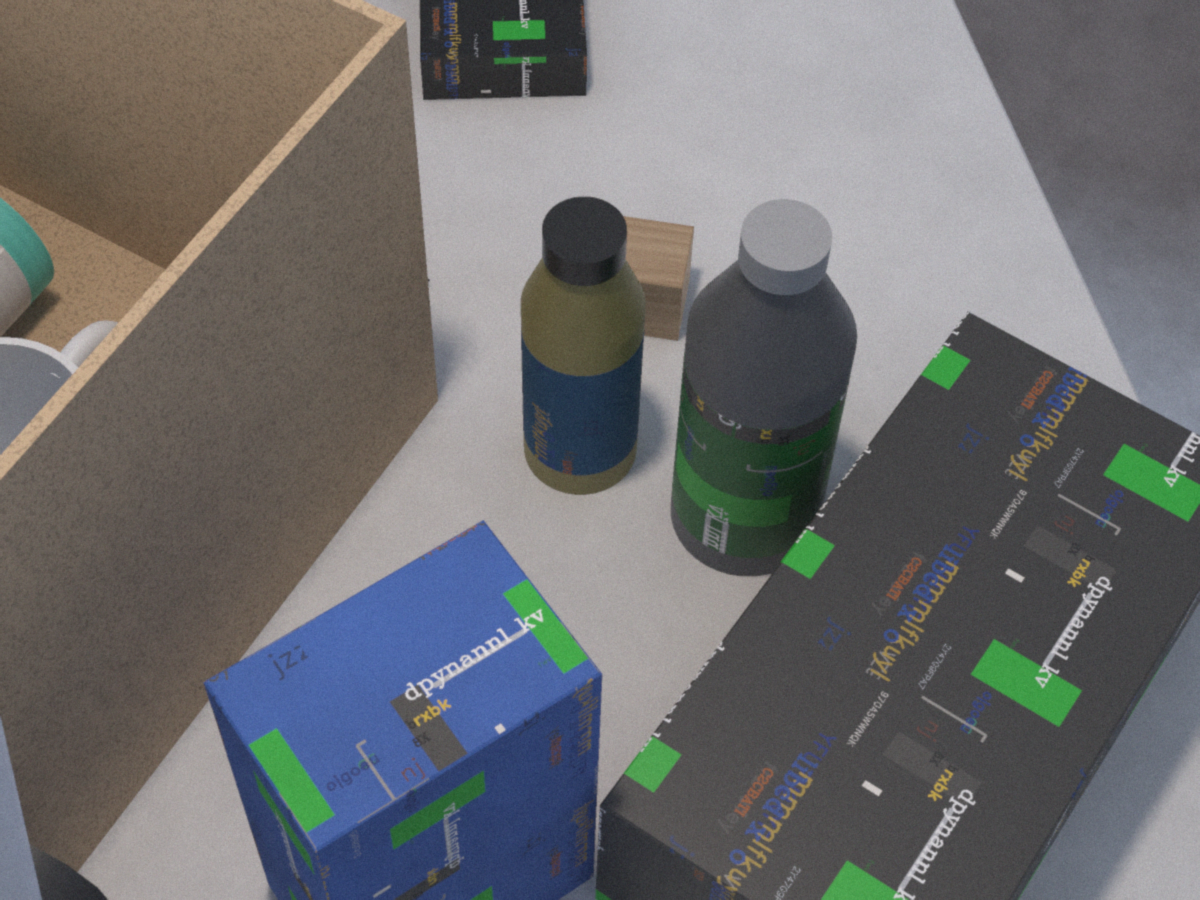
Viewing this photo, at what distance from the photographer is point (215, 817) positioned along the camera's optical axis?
0.755 meters

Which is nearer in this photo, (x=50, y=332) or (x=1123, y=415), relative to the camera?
(x=1123, y=415)

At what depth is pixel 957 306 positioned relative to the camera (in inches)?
34.90

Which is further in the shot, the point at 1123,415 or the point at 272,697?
the point at 1123,415

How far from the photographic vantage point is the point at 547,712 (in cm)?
60.4

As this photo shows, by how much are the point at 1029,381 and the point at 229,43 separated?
12.28 inches

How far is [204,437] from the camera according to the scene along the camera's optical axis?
26.62 inches

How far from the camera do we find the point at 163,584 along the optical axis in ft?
2.292

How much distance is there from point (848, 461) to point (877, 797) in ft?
0.668

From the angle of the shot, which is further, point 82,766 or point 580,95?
point 580,95

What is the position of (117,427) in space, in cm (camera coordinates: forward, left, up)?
(62.0, 14.4, 0.7)

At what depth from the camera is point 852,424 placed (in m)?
0.853

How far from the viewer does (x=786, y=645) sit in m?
0.700

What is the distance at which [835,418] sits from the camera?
2.432 ft

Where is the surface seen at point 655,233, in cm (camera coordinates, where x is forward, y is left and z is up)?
(85.7, -2.3, 8.9)

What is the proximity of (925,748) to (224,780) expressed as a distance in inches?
10.22

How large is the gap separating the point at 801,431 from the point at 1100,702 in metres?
0.137
